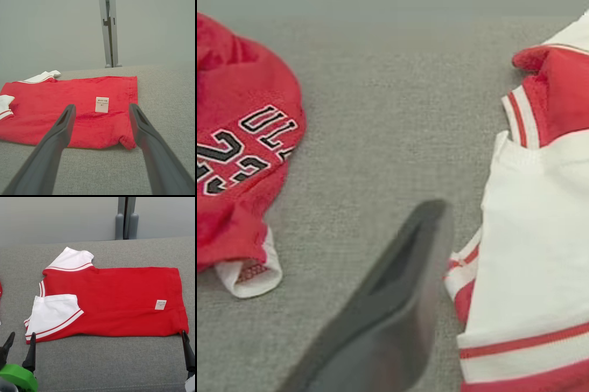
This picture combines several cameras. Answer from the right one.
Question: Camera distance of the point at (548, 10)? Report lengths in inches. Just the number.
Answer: 32.1

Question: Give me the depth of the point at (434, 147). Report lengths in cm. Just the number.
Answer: 31.8

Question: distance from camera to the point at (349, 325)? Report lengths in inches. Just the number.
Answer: 3.2

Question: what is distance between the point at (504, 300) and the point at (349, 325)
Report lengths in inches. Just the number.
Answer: 5.5

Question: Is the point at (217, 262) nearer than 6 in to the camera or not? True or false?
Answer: false

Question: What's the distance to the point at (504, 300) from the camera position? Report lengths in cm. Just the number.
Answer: 21.2

